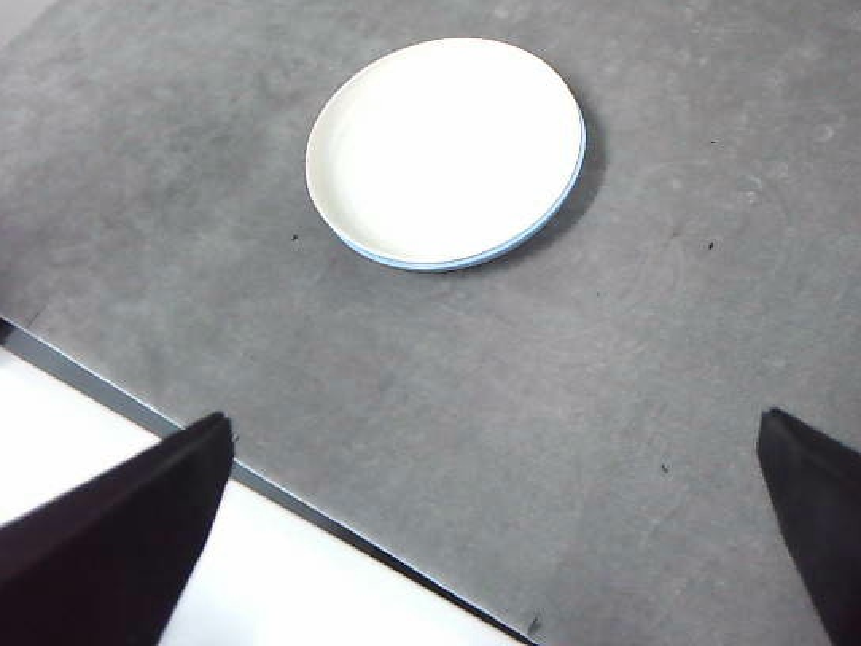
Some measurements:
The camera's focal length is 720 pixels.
[INFO] the white plate at x=443, y=145 measured width: 19.9 cm
